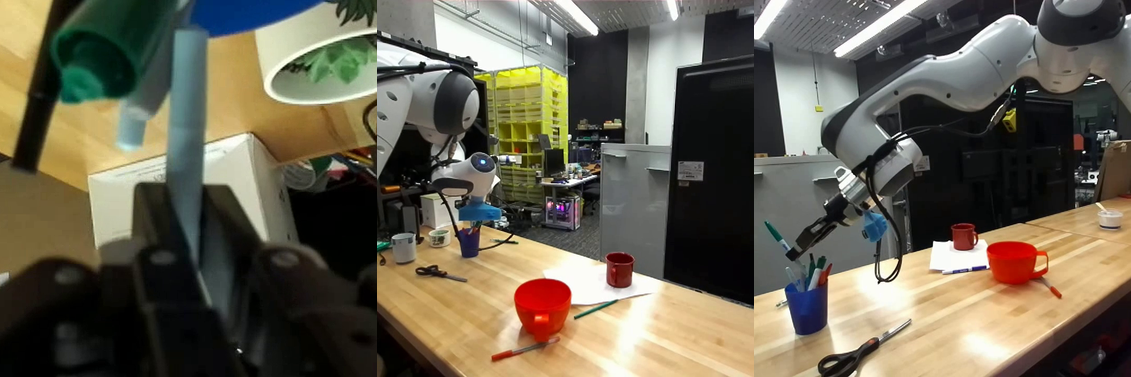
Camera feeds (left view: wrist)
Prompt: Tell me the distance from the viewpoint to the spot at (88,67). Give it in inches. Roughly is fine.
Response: 5

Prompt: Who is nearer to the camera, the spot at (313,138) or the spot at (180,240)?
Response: spot at (180,240)

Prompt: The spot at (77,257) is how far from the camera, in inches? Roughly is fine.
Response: 44

